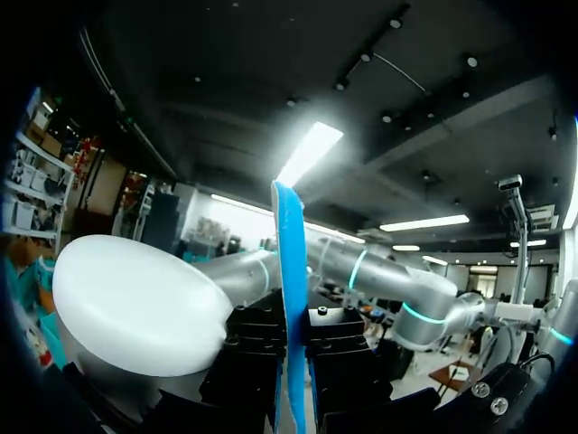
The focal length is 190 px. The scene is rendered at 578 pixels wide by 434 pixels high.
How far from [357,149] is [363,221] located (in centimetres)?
301.6

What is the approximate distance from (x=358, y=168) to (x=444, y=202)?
2228 mm

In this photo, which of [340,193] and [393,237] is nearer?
[340,193]

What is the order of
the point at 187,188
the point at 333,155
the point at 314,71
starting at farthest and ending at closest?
the point at 187,188 → the point at 333,155 → the point at 314,71

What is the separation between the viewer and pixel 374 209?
431.4 cm

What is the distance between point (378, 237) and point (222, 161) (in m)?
4.67

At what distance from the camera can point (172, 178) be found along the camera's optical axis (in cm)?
452.6

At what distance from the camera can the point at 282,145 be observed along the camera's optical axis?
10.049 ft

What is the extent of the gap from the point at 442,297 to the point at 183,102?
145.51 inches

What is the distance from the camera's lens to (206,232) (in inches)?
181.29

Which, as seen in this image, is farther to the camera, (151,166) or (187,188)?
(187,188)

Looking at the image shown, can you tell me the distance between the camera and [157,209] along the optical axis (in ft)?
5.08

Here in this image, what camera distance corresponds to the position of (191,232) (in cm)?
450.3

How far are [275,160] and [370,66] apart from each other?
2.51 metres

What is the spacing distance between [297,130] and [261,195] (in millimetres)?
2669

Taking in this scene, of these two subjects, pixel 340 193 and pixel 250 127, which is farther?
pixel 340 193

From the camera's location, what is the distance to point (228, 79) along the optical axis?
1.88m

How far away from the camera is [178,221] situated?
162.8 centimetres

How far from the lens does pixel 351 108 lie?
1.99m

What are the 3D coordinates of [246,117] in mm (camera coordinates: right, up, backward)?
(-756, 1635, -2607)

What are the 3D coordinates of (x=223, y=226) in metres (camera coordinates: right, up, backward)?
(-1.830, -0.102, -4.709)

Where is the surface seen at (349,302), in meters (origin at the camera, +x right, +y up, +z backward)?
(0.597, -0.872, -1.903)

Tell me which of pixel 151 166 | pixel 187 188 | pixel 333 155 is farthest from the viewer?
pixel 187 188
